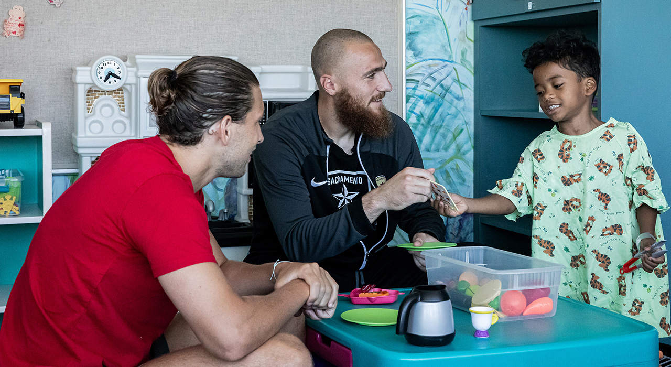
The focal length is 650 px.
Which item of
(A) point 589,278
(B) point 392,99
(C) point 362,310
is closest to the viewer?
(C) point 362,310

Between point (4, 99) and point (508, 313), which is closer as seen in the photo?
point (508, 313)

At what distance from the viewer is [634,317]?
2.26 m

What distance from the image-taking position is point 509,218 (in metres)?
2.48

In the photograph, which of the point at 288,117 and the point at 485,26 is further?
the point at 485,26

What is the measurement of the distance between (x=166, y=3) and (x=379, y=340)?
205 centimetres

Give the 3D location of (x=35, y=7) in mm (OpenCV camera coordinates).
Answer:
(-1243, -730, 2707)

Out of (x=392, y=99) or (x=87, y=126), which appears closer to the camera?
(x=87, y=126)

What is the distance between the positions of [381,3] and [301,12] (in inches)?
16.7

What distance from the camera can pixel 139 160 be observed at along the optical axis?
1336 mm

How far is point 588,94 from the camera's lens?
7.78 ft

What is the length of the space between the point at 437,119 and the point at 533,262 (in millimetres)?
1808

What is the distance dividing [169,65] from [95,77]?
297mm

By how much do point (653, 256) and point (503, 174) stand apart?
4.61 feet

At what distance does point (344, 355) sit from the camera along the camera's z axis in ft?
4.75

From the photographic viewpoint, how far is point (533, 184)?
7.98 ft

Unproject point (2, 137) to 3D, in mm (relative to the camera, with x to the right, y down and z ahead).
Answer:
(-1338, -184, 2619)

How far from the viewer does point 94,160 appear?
2695 mm

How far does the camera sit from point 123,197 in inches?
50.7

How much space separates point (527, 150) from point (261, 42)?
4.33ft

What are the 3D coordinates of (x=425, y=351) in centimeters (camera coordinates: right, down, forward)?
(18, 33, 130)

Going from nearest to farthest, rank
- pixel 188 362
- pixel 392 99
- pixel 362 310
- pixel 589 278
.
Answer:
1. pixel 188 362
2. pixel 362 310
3. pixel 589 278
4. pixel 392 99

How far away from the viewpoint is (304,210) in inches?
85.5
